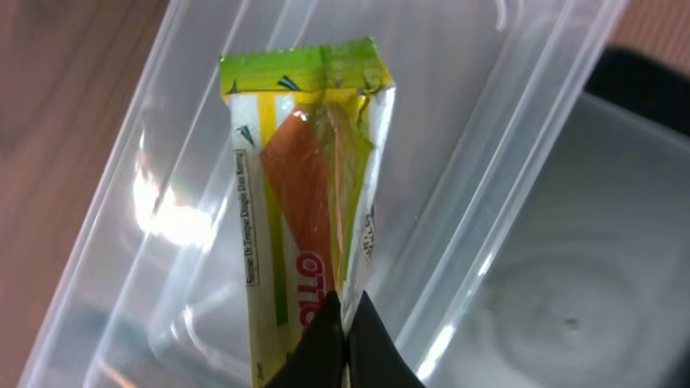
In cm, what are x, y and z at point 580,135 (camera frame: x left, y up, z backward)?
(-13.8, 3.3, -20.0)

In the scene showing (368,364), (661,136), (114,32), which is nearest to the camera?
(368,364)

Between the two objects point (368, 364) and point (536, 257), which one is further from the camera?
point (536, 257)

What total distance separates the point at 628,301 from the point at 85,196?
349 millimetres

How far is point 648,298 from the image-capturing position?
0.661ft

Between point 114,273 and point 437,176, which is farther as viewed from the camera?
point 114,273

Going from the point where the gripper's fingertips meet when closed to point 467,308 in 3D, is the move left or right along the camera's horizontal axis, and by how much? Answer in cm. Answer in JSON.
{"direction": "right", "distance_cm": 7.7}

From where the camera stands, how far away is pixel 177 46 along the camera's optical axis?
224mm

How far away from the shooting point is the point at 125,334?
0.773 feet

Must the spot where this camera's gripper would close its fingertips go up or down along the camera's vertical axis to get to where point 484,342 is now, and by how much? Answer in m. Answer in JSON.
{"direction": "down", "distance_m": 0.057}

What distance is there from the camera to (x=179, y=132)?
0.225 metres

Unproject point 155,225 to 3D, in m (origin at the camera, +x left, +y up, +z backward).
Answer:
(0.123, -0.022, -0.230)

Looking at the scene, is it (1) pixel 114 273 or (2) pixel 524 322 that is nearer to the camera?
(2) pixel 524 322

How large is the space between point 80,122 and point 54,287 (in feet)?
0.383

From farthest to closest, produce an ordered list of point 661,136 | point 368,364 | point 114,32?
point 114,32 > point 661,136 > point 368,364

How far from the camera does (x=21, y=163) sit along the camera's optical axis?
0.787 ft

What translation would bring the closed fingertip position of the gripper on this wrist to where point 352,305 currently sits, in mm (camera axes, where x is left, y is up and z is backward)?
(-2, 10, 18)

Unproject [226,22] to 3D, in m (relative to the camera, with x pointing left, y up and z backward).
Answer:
(0.072, 0.107, -0.219)

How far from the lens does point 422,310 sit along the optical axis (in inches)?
8.50

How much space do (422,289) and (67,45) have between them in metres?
0.282

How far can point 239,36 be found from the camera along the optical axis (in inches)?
8.55

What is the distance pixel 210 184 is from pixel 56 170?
0.114m

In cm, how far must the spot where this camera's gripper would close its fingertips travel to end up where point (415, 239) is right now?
12.7

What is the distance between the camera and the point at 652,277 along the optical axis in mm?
201

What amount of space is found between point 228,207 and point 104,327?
4.89 inches

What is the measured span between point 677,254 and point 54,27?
41.3 centimetres

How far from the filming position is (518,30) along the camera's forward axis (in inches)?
7.93
